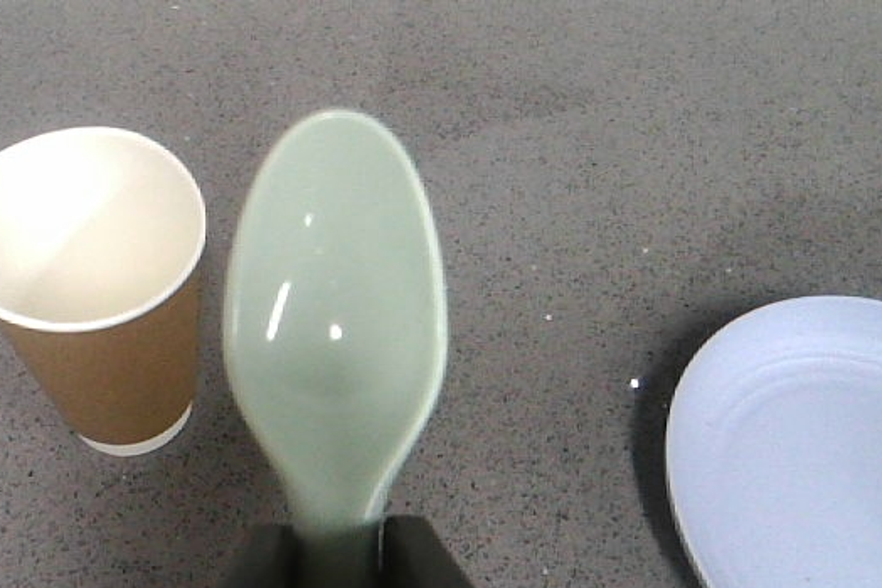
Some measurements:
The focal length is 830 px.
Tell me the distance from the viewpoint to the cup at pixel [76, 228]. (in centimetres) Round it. 33 cm
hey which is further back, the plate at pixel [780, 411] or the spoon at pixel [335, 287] the plate
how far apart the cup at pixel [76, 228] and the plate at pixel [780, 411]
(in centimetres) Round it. 34 cm
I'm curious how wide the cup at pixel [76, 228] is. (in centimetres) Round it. 8 cm
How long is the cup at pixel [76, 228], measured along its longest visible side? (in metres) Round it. 0.12 m
